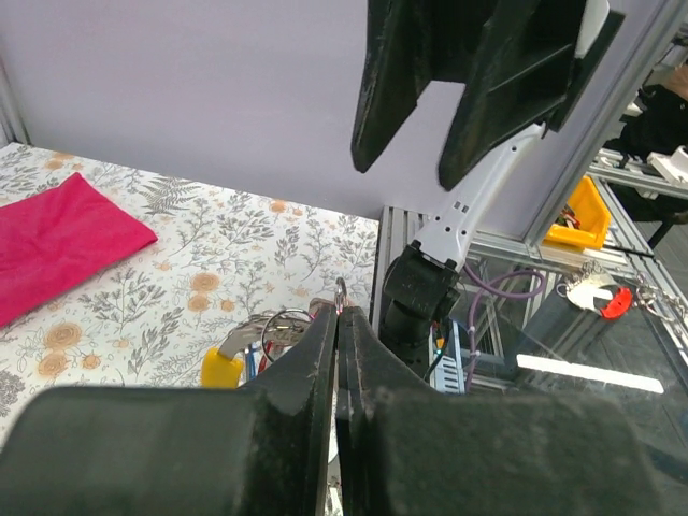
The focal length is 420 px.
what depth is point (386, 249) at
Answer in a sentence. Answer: Seen from the camera, point (386, 249) lies at a depth of 73 cm.
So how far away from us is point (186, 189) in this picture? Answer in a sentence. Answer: Point (186, 189) sits 76 cm from the camera.
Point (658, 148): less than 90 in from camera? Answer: Yes.
